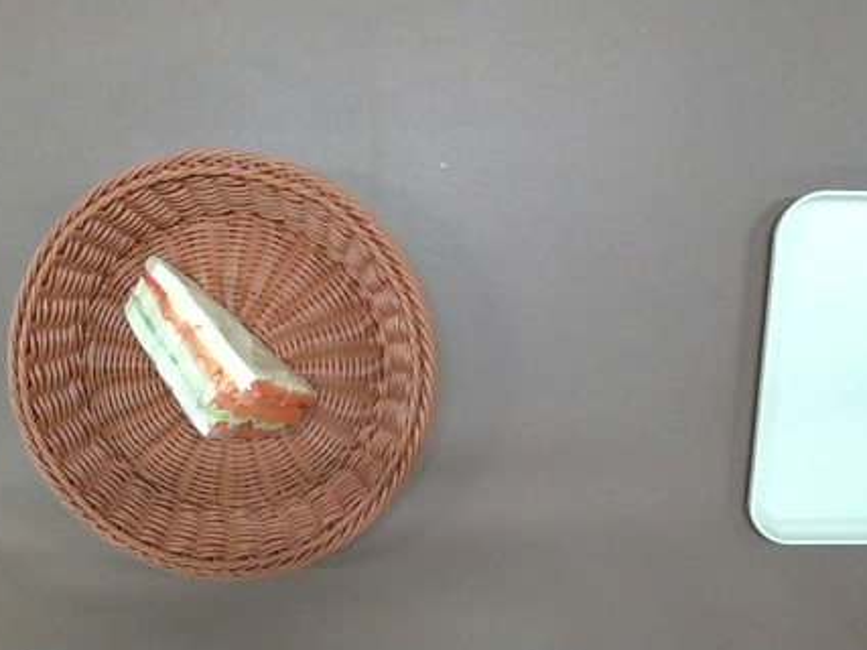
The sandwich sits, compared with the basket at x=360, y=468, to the left in the photo.
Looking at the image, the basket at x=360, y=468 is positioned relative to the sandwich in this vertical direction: down.
